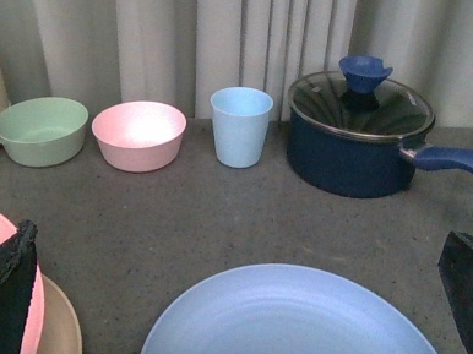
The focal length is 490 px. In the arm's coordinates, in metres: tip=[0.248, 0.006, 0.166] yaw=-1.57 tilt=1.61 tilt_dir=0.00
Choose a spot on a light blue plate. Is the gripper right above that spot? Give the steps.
Light blue plate: at (266, 343)
Spot straight below the gripper: below the picture
Gap right in the picture ≈ 0.041 m
Gap up in the picture ≈ 0.185 m
Picture right, in the arm's axes = (cos(yaw), sin(yaw)) = (cos(-1.57), sin(-1.57)) = (0.001, -1.000)
Picture up, in the arm's axes = (-sin(yaw), cos(yaw)) = (1.000, 0.001)
Move = gap right × picture right + gap up × picture up = 0.041 × (0.001, -1.000) + 0.185 × (1.000, 0.001) = (0.185, -0.041) m
New position = tip + move = (0.248, 0.006) + (0.185, -0.041) = (0.433, -0.035) m
Length of the move = √(0.185² + (-0.041)²) = 0.189 m
Lined up (within 0.02 m)? 0.189 ≥ 0.02, so no
